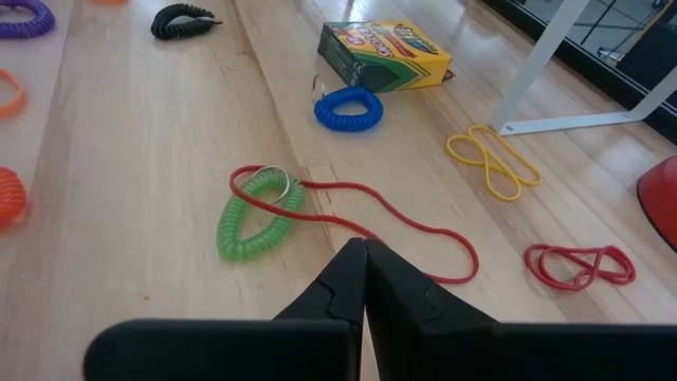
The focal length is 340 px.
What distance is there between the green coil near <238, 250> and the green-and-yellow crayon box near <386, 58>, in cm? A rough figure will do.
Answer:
20
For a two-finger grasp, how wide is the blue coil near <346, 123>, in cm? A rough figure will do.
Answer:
5
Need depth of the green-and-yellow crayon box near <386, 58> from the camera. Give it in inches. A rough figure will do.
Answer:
11
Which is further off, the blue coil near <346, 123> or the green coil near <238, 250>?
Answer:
blue coil
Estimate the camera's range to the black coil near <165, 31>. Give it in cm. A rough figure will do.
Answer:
28
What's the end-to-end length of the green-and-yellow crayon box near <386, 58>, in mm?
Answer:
111
